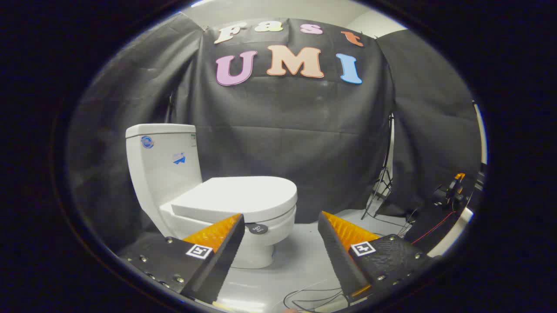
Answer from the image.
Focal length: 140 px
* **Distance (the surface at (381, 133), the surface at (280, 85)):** 0.754 m
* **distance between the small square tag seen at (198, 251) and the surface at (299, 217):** 0.944 m
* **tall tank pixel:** (163, 165)
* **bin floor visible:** no
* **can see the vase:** no
